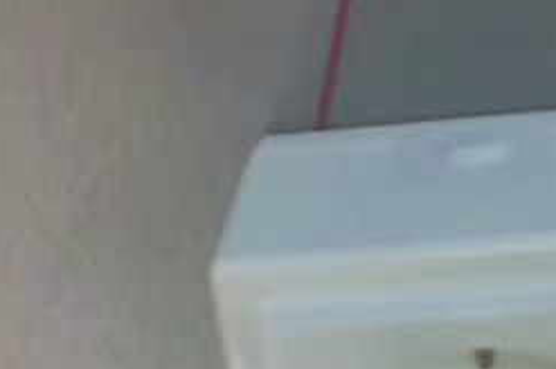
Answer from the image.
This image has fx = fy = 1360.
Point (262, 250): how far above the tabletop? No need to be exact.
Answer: 4 centimeters
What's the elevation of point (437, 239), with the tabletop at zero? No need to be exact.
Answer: 5 centimeters
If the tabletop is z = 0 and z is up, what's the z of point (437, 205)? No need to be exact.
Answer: 4 centimeters
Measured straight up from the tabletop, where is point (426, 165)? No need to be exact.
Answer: 2 centimeters
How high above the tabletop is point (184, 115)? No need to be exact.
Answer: 0 centimeters
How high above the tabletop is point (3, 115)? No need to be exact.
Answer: 0 centimeters
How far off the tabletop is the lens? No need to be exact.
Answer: 19 centimeters
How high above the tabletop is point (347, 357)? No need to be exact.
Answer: 5 centimeters
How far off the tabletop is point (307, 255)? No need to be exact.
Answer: 5 centimeters
